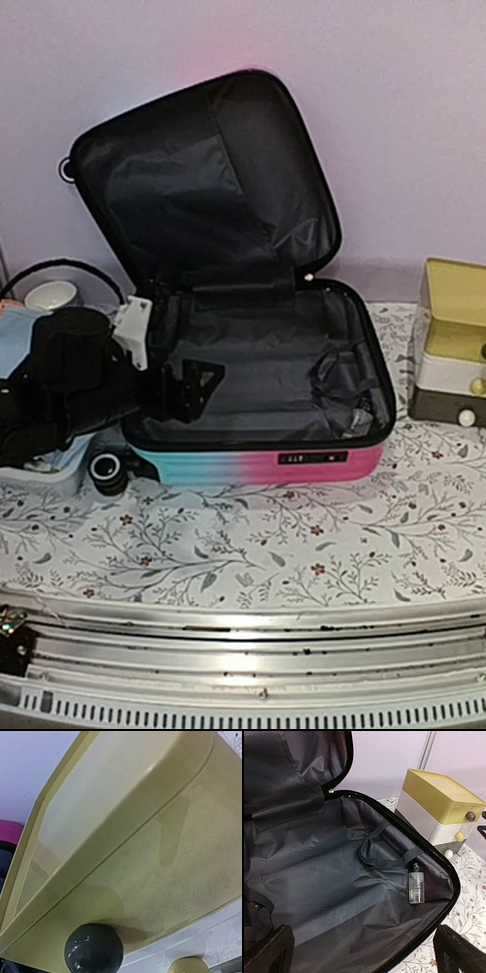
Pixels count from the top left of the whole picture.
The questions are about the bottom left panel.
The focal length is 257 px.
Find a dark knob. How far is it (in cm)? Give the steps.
Location: (92, 952)
Endpoints: (64, 952), (123, 952)
Size in pixels = 123 - 64 = 59 px
True size ≈ 2.7 cm
Depth = focal length · true size / size in pixels = 257 · 2.7 / 59 = 11.8 cm
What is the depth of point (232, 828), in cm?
7.0
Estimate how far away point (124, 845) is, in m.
0.078
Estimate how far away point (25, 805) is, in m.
0.496
